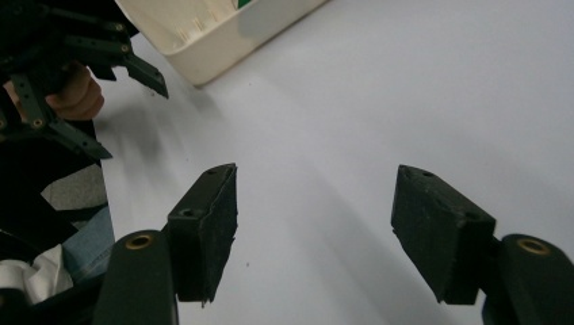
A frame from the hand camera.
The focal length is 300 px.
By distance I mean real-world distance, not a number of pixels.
distance pixel (343, 92) to pixel (263, 248): 0.141 m
pixel (263, 248) camera distance: 0.186 m
pixel (534, 25)–pixel (352, 87) distance: 0.136 m
